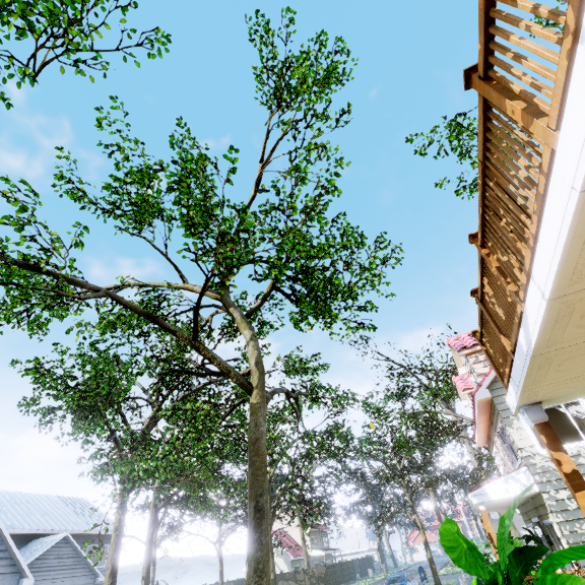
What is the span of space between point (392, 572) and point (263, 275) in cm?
6039

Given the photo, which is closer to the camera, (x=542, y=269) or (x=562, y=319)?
(x=542, y=269)

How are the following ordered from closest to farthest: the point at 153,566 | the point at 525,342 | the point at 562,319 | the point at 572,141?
the point at 572,141
the point at 562,319
the point at 525,342
the point at 153,566

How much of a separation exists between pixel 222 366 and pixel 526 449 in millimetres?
10184

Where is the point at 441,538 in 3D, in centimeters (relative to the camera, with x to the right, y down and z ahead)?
(113, 187, 245)

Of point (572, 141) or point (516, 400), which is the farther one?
point (516, 400)

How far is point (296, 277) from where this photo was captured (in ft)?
36.9

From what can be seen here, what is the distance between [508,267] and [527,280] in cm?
36

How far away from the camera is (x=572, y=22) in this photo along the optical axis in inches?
53.0

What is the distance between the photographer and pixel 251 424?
303 inches

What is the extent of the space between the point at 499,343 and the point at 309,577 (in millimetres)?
46613

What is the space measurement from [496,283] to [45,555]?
28075 mm

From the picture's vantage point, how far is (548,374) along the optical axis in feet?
11.3

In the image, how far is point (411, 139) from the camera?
48.0 feet

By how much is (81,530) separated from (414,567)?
53804 mm

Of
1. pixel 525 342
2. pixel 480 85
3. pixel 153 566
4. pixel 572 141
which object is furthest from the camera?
pixel 153 566

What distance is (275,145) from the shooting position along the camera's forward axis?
34.6 ft

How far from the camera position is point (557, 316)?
8.24 feet

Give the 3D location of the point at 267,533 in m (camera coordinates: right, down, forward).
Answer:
(-0.49, 4.70, 6.30)

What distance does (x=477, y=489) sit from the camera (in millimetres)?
10496

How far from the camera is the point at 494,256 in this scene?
10.5ft

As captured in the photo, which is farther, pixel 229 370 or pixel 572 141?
pixel 229 370

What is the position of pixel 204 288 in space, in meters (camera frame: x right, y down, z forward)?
(-2.20, -0.09, 8.11)
